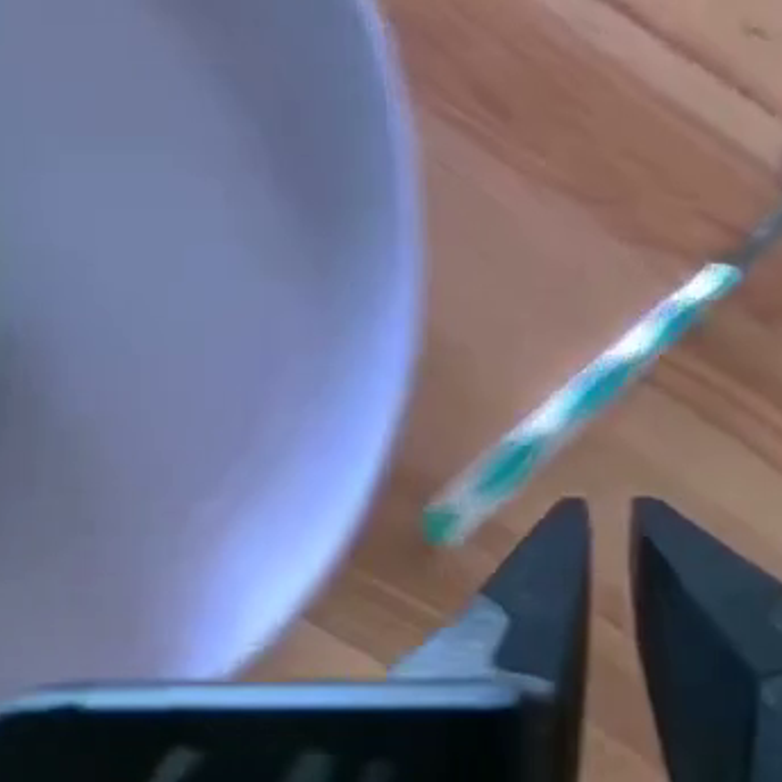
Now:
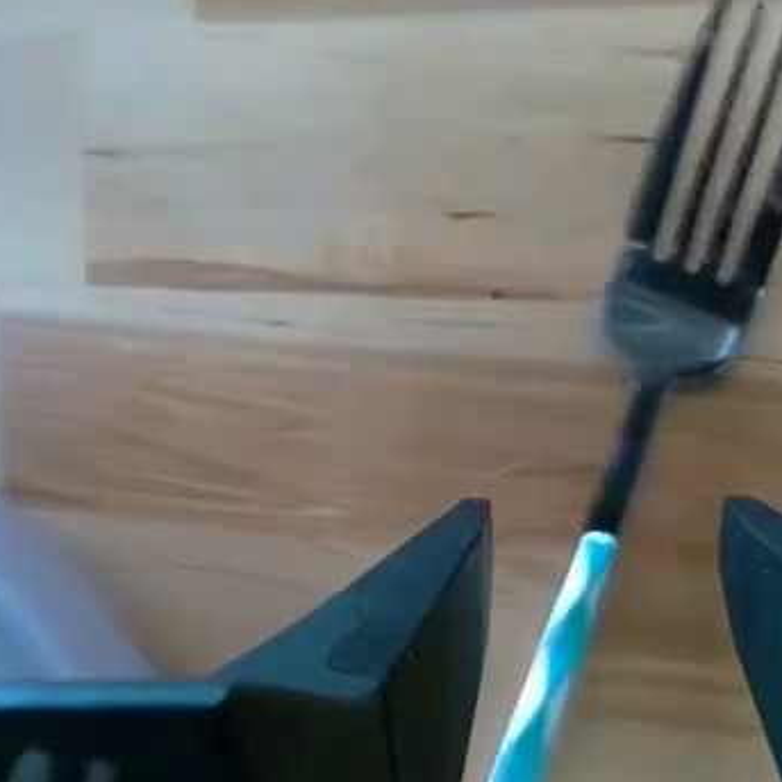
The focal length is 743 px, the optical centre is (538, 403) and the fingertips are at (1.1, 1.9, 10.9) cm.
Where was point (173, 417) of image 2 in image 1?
[475, 41]
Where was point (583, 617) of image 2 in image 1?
[687, 316]
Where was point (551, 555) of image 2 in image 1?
[678, 267]
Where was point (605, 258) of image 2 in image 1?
out of view
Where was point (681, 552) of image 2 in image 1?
[758, 312]
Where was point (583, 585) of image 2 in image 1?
[702, 293]
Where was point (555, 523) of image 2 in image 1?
[690, 250]
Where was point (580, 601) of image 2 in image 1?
[693, 304]
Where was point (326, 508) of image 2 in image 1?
[544, 160]
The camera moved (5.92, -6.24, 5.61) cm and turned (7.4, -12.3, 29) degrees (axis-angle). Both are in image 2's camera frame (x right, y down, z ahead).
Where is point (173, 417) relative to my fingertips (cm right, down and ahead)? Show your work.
Same point in image 1: (475, 41)
Lens distortion: small
Corrected for the turn = (475, 41) rotated by (-7.4, 12.3, -29) degrees = (493, 187)
Shift in x = 493 - 173 = 320 px
Pixels from centre = 493 - 538 = -45 px
Depth = (focal length · move right - pixels from centre · move ahead) / shift = (743 · 5.92 - (-45) · 5.61) / 320 = (4398.56 - (-252.45)) / 320 = 4651.01 / 320 = 14.5 cm
Right of the camera = (x - centre x) · depth / focal length = (173 - 538) · 14.5 / 743 = -7.1 cm
Down from the camera = (y - centre y) · depth / focal length = (417 - 403) · 14.5 / 743 = 0.3 cm
Offset = (right, down, depth) - fingertips = (-7.1, 0.3, 14.5) - (1.1, 1.9, 10.9) = (-8.2, -1.6, 3.6) cm
Would closing now pinch that exact spot? no
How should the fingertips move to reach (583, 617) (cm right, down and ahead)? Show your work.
Same point in image 1: (687, 316)
Lens distortion: small
Corrected for the turn = (687, 316) rotated by (-7.4, 12.3, -29) degrees = (811, 301)
Shift in y = 301 - 617 = -316 px
Pixels from centre = 301 - 403 = -102 px
Depth = (focal length · move down - pixels from centre · move ahead) / shift = (743 · (-6.24) - (-102) · 5.61) / (-316) = (-4636.32 - (-572.22)) / (-316) = -4064.1 / (-316) = 12.9 cm
Right of the camera = (x - centre x) · depth / focal length = (583 - 538) · 12.9 / 743 = 0.8 cm
Down from the camera = (y - centre y) · depth / focal length = (617 - 403) · 12.9 / 743 = 3.7 cm
Offset = (right, down, depth) - fingertips = (0.8, 3.7, 12.9) - (1.1, 1.9, 10.9) = (-0.3, 1.8, 2.0) cm
Would closing now pinch that exact spot? no
